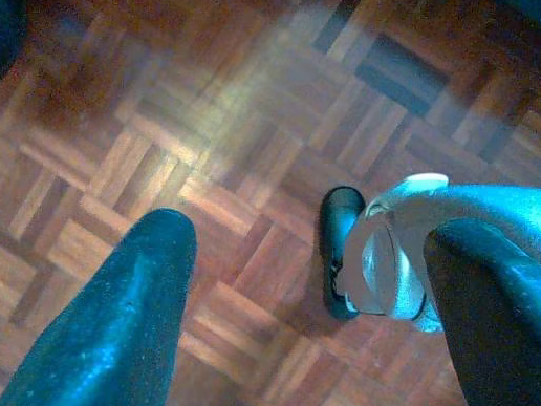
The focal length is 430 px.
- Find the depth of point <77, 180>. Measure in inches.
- The camera sees point <77, 180> at a depth of 26.9 inches.
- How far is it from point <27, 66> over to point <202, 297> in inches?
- In the real scene, point <27, 66> and point <202, 297> are separated by 18.1 inches, point to point.
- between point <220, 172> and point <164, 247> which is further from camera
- In this photo, of point <220, 172> and point <164, 247>, the more distant one is point <220, 172>.
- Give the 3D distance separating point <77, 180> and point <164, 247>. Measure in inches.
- The real-world distance between point <77, 180> and point <164, 247> is approximately 26.5 inches.
